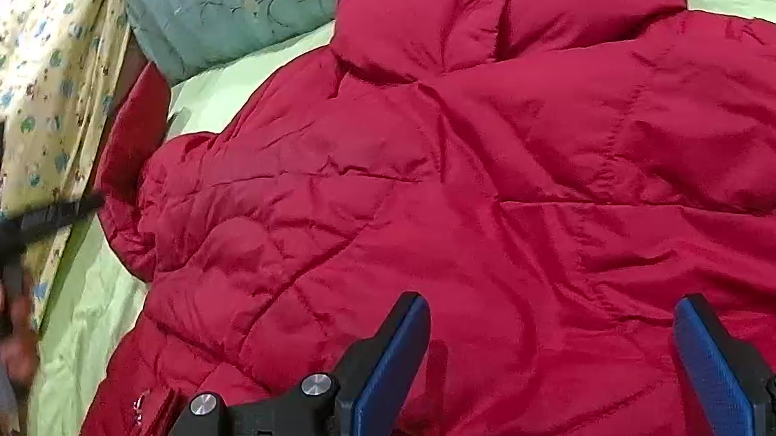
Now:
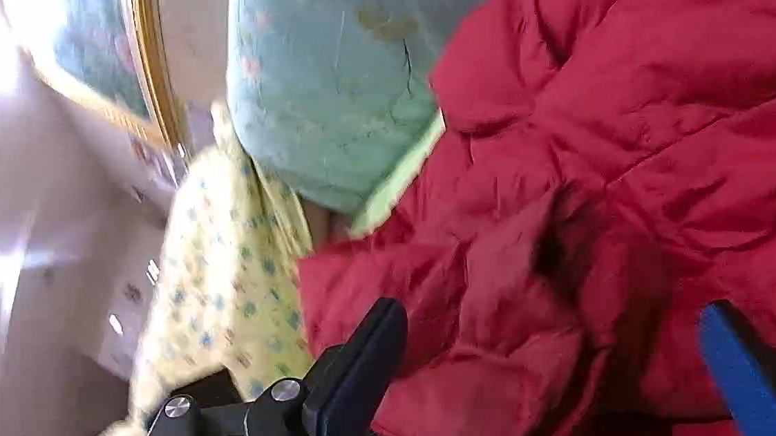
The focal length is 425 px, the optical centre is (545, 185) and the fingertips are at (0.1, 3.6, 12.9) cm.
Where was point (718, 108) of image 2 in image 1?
[682, 194]
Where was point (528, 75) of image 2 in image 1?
[455, 50]
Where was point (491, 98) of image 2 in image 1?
[402, 48]
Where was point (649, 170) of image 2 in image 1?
[582, 215]
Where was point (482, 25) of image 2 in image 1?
out of view
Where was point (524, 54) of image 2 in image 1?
[461, 28]
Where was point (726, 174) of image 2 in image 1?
[671, 254]
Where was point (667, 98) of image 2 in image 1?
[641, 161]
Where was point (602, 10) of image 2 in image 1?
[576, 39]
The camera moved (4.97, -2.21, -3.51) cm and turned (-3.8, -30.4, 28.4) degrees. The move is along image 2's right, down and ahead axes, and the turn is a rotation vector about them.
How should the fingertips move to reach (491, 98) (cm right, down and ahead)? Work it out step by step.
Same point in image 1: (402, 48)
Lens distortion: too large to triangulate
Depth ≈ 32.3 cm
Right of the camera ≈ -4.2 cm
Down from the camera ≈ -6.8 cm
Offset = (right, down, depth) - fingertips = (-4.2, -6.8, 32.3) - (0.1, 3.6, 12.9) = (-4.3, -10.4, 19.4) cm
Between the fingers? no
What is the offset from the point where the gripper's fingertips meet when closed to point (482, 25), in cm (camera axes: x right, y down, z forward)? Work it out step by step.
Same point in image 1: out of view, so can't triangulate
Depth ≈ 33.0 cm
Right of the camera ≈ -5.2 cm
Down from the camera ≈ -13.2 cm
Offset = (right, down, depth) - fingertips = (-5.2, -13.2, 33.0) - (0.1, 3.6, 12.9) = (-5.3, -16.8, 20.1) cm
Between the fingers? no
